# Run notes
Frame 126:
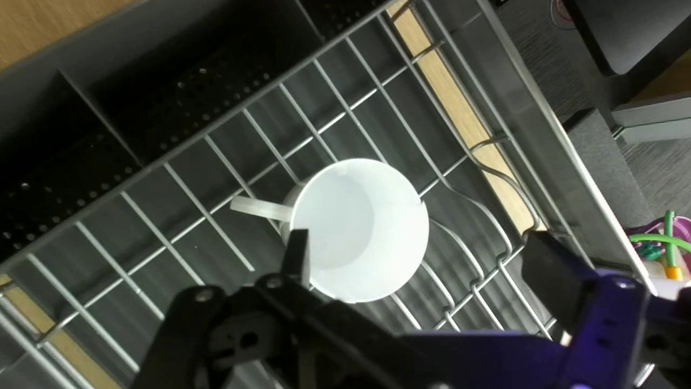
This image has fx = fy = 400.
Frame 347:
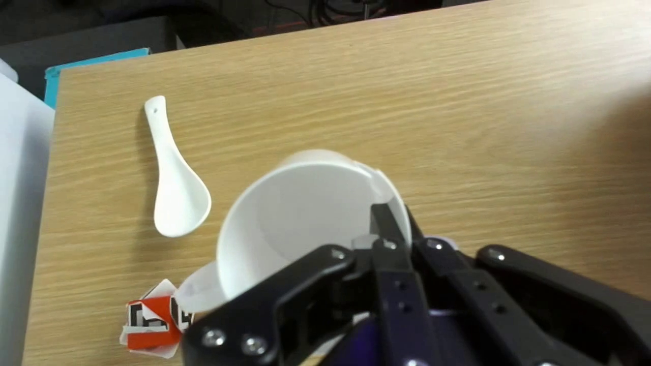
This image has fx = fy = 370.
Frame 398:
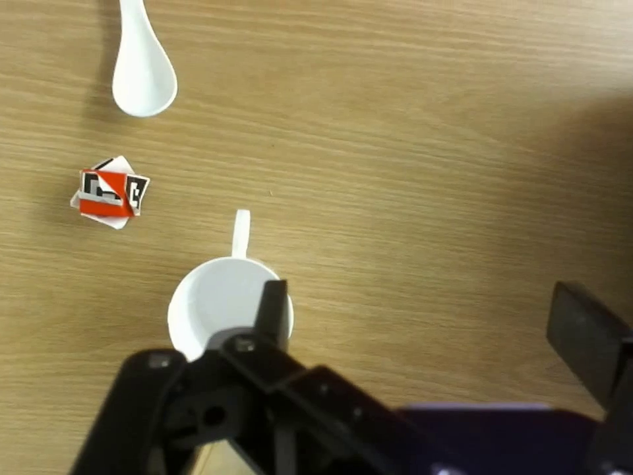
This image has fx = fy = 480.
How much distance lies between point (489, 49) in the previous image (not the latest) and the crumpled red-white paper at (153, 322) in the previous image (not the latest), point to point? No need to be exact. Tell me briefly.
About 32 centimeters, straight-line.

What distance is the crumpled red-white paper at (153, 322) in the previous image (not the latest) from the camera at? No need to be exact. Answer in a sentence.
It's 23 centimeters away.

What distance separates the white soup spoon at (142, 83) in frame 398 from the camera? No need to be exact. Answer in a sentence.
It's 34 centimeters away.

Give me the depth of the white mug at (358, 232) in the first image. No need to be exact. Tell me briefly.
Looks like 27 centimeters.

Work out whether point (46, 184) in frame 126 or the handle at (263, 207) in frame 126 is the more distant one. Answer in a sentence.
I think point (46, 184) in frame 126.

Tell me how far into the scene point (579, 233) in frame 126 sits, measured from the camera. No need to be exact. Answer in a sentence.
Its depth is about 30 centimeters.

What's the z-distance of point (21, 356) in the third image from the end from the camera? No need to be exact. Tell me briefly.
Approximately 22 centimeters.

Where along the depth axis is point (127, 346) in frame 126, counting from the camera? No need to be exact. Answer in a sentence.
The depth is 26 centimeters.

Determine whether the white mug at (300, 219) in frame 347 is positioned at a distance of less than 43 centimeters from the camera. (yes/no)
Yes

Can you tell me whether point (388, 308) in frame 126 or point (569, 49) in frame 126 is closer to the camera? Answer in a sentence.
The closer one is point (388, 308) in frame 126.

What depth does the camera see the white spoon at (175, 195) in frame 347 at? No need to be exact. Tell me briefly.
Maybe 28 centimeters.

